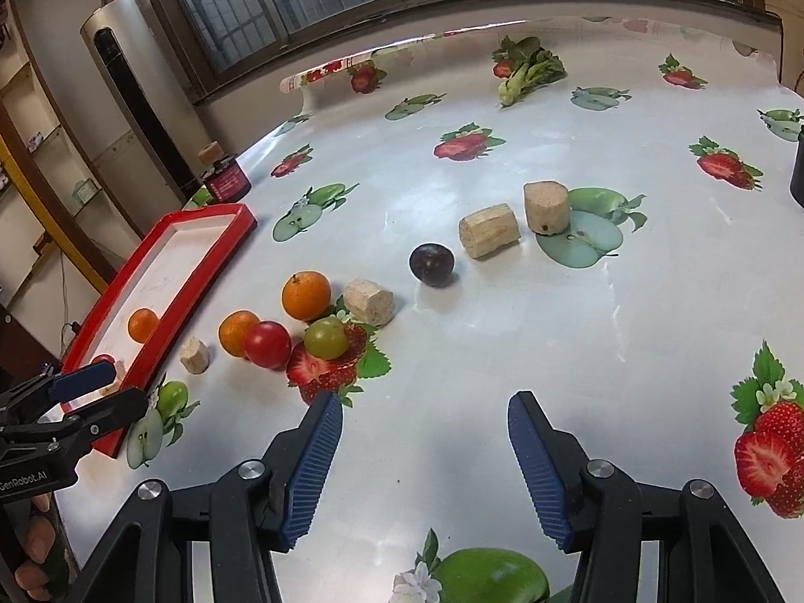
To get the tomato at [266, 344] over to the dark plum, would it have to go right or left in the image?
Right.

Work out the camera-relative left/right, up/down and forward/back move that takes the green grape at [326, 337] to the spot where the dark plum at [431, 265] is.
6.2cm right; 4.3cm up; 1.3cm forward.

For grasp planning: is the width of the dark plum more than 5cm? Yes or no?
No.

